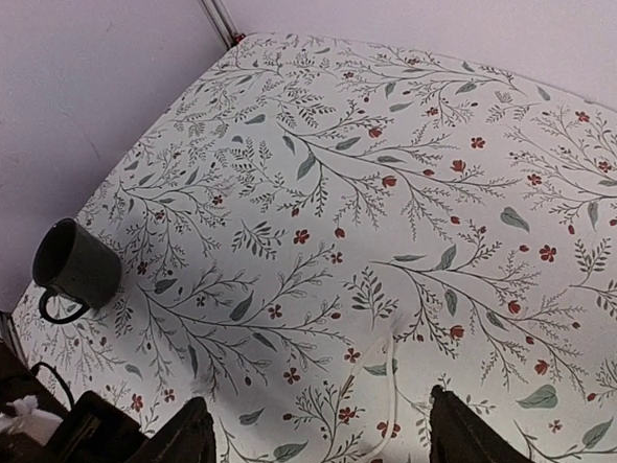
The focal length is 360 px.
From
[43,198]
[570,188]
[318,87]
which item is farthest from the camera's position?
[43,198]

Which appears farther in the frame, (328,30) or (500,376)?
(328,30)

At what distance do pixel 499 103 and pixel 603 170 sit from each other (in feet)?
0.48

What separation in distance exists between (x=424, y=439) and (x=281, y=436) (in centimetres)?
11.5

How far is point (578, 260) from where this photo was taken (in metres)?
0.25

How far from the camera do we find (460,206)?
1.034 feet

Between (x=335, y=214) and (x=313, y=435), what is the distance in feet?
0.68

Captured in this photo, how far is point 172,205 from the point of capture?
0.44 metres

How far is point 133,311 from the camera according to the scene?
1.238 feet

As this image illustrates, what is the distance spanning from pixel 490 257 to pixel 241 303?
0.774ft

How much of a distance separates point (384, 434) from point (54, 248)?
425mm

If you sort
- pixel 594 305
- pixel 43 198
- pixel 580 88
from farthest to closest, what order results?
pixel 43 198 → pixel 580 88 → pixel 594 305

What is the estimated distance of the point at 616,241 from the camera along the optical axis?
0.24 meters

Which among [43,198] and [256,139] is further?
[43,198]

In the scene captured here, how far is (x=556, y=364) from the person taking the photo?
0.22 meters

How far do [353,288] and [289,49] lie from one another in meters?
0.44

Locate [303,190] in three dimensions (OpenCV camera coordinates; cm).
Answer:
(-0.5, -4.4, 38.4)

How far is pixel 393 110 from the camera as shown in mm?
404

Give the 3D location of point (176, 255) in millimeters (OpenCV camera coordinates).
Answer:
(-154, 28, 397)

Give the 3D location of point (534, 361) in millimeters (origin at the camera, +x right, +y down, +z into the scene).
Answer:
(177, 102, 228)

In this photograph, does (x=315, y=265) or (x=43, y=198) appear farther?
(x=43, y=198)

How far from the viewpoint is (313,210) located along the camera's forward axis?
367 millimetres

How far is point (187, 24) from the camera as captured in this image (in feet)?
1.96
